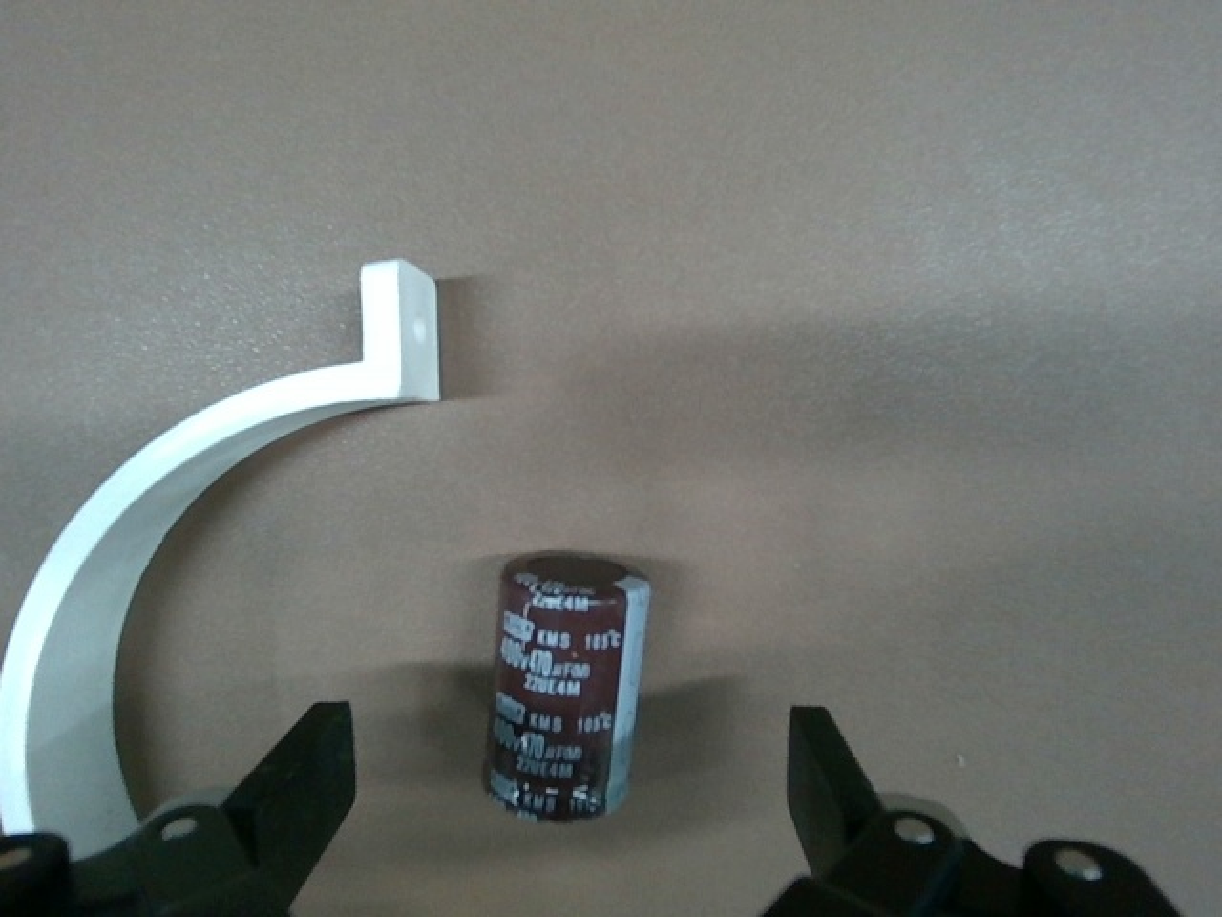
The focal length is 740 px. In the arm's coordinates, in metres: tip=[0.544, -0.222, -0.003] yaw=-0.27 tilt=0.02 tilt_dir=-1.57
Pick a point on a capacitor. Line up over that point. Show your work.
Capacitor: pixel (566, 688)
Going straight down, the gripper lands at: (570, 746)
Error right in the image ≈ 0.001 m
Error up in the image ≈ 0.024 m
Image right, in the arm's axes = (cos(yaw), sin(yaw)) = (cos(-0.27), sin(-0.27)) = (0.964, -0.267)
Image up, in the arm's axes = (-sin(yaw), cos(yaw)) = (0.267, 0.964)
Move = error right × image right + error up × image up = 0.001 × (0.964, -0.267) + 0.024 × (0.267, 0.964) = (0.007, 0.023) m
Target = tip + move = (0.544, -0.222) + (0.007, 0.023) = (0.551, -0.199) m
Distance to move = √(0.007² + 0.023²) = 0.024 m
Lined up already (within 0.02 m)? 0.024 ≥ 0.02, so no
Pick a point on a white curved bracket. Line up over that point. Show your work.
White curved bracket: pixel (172, 476)
Going straight down, the gripper lands at: (570, 746)
Error right in the image ≈ -0.073 m
Error up in the image ≈ 0.064 m
Image right, in the arm's axes = (cos(yaw), sin(yaw)) = (cos(-0.27), sin(-0.27)) = (0.964, -0.267)
Image up, in the arm's axes = (-sin(yaw), cos(yaw)) = (0.267, 0.964)
Move = error right × image right + error up × image up = -0.073 × (0.964, -0.267) + 0.064 × (0.267, 0.964) = (-0.053, 0.081) m
Target = tip + move = (0.544, -0.222) + (-0.053, 0.081) = (0.491, -0.141) m
Distance to move = √((-0.053)² + 0.081²) = 0.097 m
Lined up already (within 0.02 m)? 0.097 ≥ 0.02, so no
